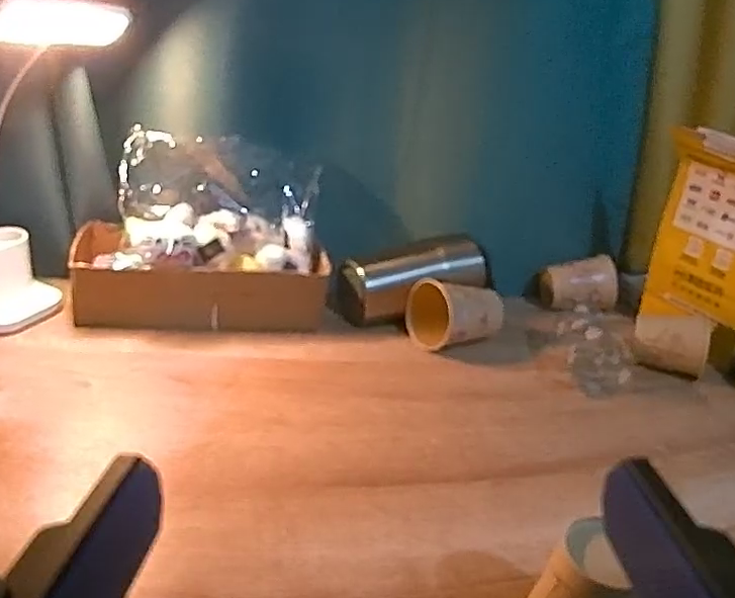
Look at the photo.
Point to the lit desk lamp. Answer unknown if you can't see it. column 17, row 255
Camera distance of the point at column 634, row 158 (millimeters)? 779 millimeters
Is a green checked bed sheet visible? nope
Order the point at column 637, row 550 and the point at column 691, row 303 by distance to the camera: which is closest? the point at column 637, row 550
